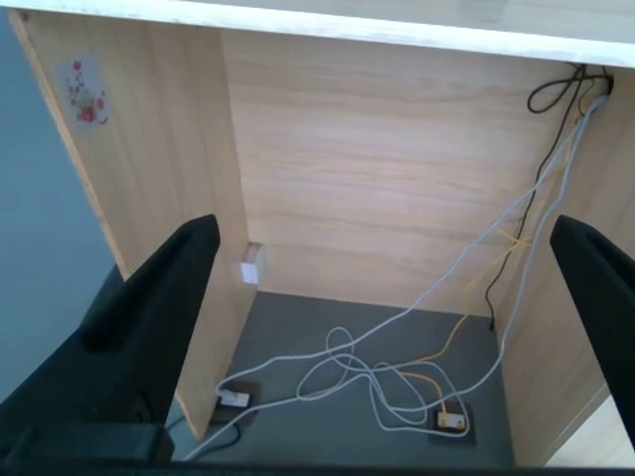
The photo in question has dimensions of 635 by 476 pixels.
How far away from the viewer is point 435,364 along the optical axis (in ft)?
4.009

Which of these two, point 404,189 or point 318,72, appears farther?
point 404,189

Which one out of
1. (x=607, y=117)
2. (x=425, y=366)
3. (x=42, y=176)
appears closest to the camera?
(x=607, y=117)

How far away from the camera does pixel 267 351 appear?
128.0 cm

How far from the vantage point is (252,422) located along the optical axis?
3.767ft

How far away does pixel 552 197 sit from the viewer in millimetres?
987

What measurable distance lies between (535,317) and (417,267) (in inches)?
13.80

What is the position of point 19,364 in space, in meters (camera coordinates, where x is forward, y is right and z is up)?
(1.328, -0.842, -0.360)

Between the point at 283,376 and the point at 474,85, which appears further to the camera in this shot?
the point at 283,376

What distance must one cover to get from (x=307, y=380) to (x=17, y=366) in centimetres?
82.8

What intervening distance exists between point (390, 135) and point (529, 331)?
587 millimetres

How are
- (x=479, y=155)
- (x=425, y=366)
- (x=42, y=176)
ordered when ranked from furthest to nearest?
(x=42, y=176) → (x=425, y=366) → (x=479, y=155)

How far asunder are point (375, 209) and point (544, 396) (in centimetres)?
59.3

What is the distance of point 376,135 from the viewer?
1000 millimetres

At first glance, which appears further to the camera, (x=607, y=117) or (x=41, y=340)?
(x=41, y=340)

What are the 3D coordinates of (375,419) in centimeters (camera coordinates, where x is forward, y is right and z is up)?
(113.3, 15.4, -47.6)

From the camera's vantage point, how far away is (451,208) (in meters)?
1.096

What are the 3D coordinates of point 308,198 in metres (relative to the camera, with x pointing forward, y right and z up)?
(1.155, -0.017, 0.102)

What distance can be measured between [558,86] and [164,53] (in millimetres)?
744

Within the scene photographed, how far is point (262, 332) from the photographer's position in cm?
132.1

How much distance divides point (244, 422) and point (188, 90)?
81.5 centimetres

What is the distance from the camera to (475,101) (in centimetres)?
90.5

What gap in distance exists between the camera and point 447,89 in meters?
0.901
